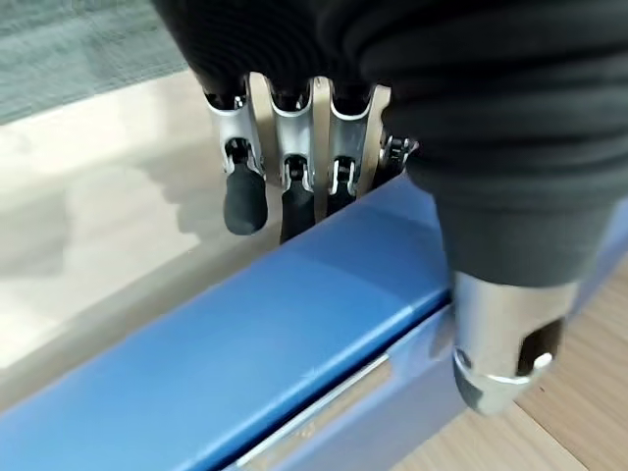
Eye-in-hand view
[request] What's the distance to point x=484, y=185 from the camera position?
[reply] 48mm
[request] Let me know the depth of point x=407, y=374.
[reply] 92mm
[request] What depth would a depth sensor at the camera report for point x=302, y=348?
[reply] 69mm
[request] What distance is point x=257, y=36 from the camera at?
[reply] 68mm
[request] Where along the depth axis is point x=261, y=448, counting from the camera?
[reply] 67mm
